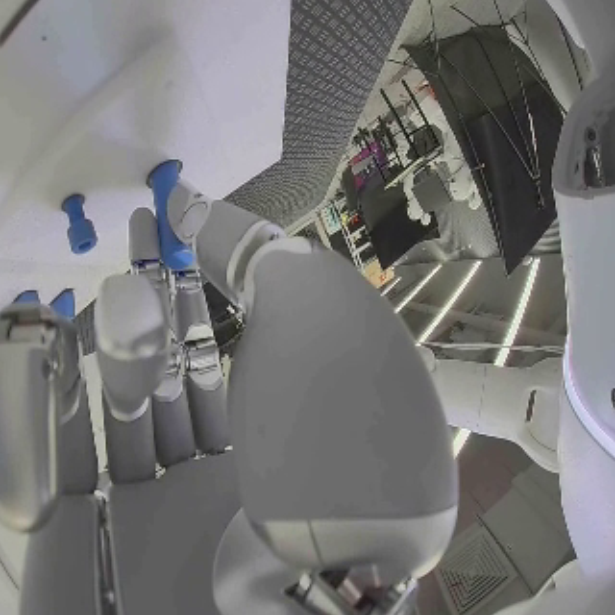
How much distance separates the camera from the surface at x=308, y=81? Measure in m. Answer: Around 0.149 metres.
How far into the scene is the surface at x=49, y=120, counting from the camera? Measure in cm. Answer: Approximately 4.5 centimetres.
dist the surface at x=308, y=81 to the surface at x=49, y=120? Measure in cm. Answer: approx 15.1 centimetres
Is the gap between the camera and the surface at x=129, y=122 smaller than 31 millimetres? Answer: no
